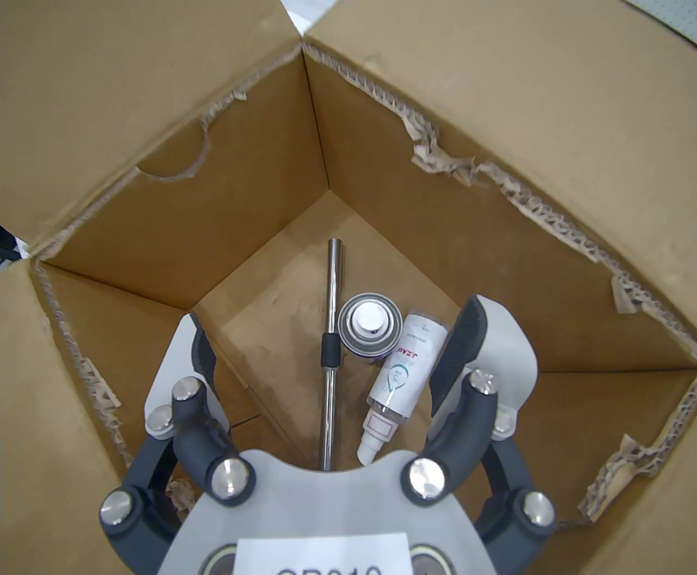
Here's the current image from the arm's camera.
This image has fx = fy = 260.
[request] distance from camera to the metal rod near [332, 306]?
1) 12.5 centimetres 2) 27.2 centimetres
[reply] 2
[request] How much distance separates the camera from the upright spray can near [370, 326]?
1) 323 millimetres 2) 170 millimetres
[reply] 2
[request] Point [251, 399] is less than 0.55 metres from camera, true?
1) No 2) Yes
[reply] 2
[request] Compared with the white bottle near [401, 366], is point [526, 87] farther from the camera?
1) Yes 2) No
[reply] 2
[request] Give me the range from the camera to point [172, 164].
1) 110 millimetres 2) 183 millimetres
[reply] 2
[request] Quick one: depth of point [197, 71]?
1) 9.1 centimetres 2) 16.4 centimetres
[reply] 2
